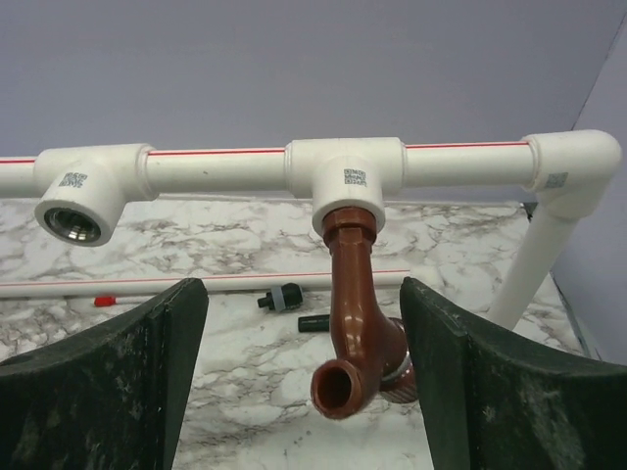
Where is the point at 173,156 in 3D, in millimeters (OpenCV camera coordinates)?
(-79, -45, 213)

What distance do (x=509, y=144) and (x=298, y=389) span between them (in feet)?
1.367

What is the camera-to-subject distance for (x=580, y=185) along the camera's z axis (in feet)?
0.668

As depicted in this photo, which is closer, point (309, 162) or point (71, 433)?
point (71, 433)

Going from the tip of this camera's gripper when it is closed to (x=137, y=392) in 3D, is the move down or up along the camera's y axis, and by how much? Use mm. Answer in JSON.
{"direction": "down", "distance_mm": 18}

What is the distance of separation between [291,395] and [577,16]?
63.7 centimetres

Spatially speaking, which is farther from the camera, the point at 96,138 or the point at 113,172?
the point at 96,138

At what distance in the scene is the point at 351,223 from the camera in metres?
0.179

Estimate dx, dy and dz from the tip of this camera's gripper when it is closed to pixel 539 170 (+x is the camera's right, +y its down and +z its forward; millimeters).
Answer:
(123, -55, 51)

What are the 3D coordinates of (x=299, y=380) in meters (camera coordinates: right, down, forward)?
(-0.024, 0.194, 0.521)

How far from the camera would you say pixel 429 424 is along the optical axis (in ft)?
0.367

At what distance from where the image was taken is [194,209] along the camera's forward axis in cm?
77.5

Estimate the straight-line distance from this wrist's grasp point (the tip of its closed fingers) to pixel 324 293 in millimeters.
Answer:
474

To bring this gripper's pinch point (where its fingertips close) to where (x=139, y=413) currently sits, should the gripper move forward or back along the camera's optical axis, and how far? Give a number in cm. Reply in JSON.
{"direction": "back", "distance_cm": 5.5}

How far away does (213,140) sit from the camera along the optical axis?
0.711 metres

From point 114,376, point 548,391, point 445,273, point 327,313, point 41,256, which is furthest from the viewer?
point 41,256

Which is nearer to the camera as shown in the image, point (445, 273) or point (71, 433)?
point (71, 433)

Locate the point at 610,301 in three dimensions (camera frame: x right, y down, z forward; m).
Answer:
(0.420, 0.090, 0.540)

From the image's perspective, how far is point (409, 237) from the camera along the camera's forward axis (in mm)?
693

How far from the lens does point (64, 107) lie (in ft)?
2.261

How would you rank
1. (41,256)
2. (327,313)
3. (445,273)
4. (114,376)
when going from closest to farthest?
1. (114,376)
2. (327,313)
3. (445,273)
4. (41,256)

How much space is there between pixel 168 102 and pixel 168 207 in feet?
0.706

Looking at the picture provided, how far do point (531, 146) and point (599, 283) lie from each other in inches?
19.22

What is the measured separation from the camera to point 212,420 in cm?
49.0

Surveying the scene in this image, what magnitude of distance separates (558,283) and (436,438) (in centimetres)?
64.8

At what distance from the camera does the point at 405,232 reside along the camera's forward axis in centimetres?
70.2

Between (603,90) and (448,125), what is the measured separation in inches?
8.63
